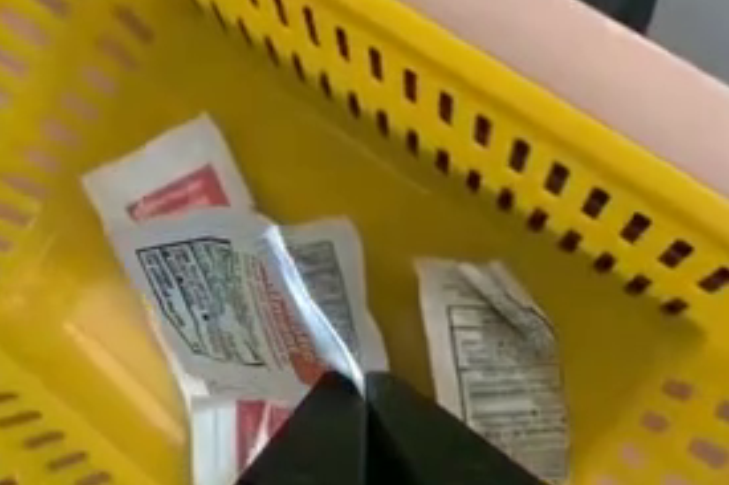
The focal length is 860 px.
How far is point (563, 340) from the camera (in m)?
0.164
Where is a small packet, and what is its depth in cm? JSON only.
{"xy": [494, 348], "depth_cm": 15.9}
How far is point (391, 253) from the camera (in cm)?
17.4
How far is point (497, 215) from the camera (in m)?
0.169
